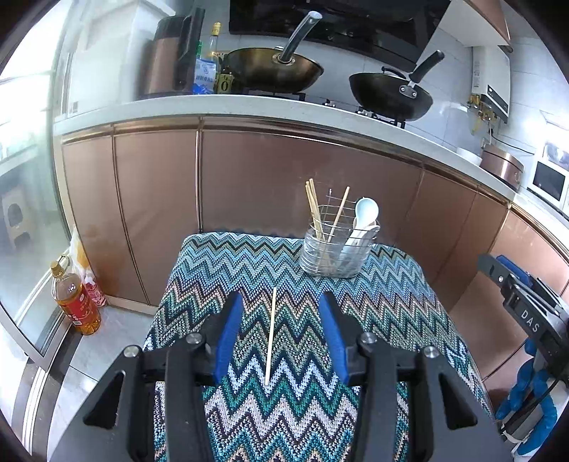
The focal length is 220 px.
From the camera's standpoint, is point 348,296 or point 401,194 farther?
point 401,194

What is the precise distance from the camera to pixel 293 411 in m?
0.219

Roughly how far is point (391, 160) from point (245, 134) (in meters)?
0.354

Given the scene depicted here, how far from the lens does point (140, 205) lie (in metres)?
0.510

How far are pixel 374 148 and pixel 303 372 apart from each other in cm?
48.4

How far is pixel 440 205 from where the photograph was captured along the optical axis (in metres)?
0.540

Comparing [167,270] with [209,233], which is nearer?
[209,233]

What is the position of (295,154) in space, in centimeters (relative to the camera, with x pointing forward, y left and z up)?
(46.2, -3.1, 19.1)

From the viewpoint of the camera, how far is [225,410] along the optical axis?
0.209 m

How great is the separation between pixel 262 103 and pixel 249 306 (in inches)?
15.86

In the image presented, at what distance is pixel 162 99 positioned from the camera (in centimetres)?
36.2

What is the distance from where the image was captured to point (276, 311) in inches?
14.50

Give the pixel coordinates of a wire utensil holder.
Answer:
[334,249]

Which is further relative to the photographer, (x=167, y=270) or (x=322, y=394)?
(x=167, y=270)

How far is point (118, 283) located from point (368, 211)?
88.5 centimetres

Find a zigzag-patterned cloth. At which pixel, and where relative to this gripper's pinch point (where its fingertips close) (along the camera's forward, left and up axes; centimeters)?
[302, 409], offset (9.2, -2.8, -18.9)

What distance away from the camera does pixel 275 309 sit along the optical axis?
0.371 m

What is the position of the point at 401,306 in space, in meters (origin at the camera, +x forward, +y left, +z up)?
(0.402, -0.257, -0.144)

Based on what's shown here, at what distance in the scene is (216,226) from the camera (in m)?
0.557
